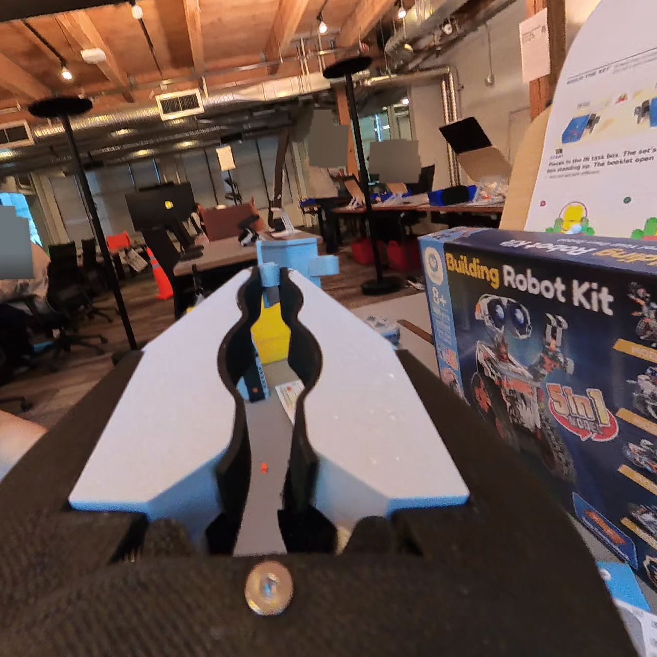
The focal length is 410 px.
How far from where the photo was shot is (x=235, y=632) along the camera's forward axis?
0.047 meters

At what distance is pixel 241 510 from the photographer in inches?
16.71

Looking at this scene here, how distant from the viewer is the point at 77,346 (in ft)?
12.086

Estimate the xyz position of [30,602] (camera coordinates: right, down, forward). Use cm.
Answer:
(-3.9, 3.5, 4.9)

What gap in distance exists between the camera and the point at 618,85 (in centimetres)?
41.1

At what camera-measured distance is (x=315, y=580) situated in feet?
0.173

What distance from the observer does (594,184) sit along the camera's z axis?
1.409 ft

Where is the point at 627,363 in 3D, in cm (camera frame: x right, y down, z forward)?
(17.3, 2.0, 27.3)

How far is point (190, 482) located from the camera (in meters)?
0.066

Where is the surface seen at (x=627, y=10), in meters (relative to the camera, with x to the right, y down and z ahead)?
(0.280, -0.310, 0.421)

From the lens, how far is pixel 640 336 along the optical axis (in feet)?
0.847

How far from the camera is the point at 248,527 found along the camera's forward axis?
1.329 feet
